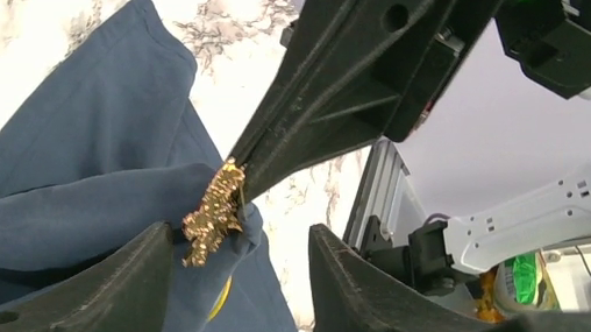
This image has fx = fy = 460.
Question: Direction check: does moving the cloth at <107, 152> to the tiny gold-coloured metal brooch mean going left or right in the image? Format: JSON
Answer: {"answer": "right"}

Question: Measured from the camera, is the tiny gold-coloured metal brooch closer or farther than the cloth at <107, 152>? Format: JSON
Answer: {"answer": "closer"}

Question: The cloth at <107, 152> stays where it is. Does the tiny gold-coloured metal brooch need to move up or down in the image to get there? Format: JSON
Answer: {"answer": "up"}

